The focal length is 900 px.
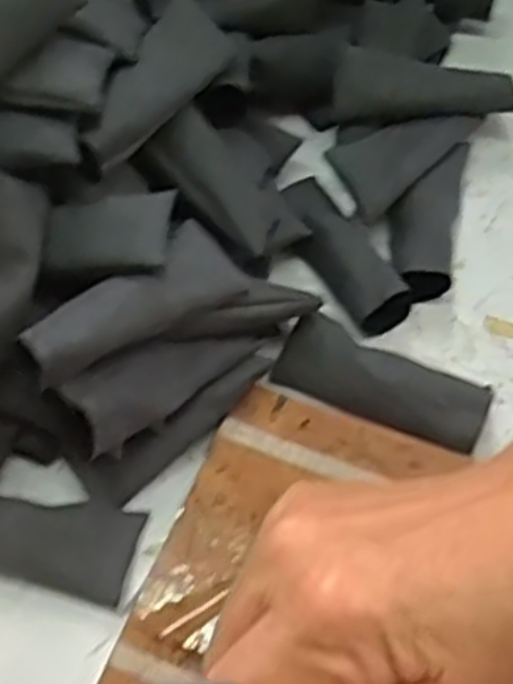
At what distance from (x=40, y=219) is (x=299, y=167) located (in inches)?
7.07

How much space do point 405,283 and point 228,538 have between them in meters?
0.152

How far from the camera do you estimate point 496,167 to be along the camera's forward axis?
0.509 meters

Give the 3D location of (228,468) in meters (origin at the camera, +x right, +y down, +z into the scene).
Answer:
(-0.013, 0.058, 0.418)

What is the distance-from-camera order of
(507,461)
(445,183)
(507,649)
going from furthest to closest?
(445,183), (507,461), (507,649)

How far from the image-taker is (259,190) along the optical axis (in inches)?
17.93

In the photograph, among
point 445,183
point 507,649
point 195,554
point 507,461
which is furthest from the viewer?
point 445,183

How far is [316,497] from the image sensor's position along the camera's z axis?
0.256m

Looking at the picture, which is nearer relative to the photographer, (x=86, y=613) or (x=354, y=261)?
(x=86, y=613)

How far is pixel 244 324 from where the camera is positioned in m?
0.430

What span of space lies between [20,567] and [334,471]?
14.6cm

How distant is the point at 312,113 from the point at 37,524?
276 millimetres

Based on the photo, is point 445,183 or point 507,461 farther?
point 445,183

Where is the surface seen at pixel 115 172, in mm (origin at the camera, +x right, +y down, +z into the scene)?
(-68, -81, 430)

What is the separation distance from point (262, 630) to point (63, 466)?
23.2cm

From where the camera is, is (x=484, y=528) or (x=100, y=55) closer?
(x=484, y=528)

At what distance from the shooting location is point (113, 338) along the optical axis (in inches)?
14.94

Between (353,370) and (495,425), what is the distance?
0.242ft

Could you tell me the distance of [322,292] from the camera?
0.489 metres

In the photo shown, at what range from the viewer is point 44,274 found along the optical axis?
402mm

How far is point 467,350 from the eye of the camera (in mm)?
452

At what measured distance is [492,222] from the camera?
0.493 m

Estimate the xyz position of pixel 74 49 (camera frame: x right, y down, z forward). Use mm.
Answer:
(-82, -132, 400)
